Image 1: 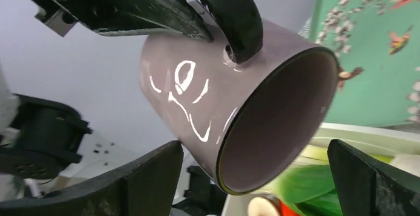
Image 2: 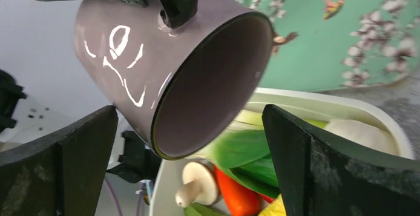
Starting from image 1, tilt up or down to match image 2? Down.
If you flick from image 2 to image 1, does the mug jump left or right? Right.
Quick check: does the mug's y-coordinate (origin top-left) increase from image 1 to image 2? No.
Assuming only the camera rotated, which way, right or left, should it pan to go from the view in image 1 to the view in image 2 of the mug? Right.
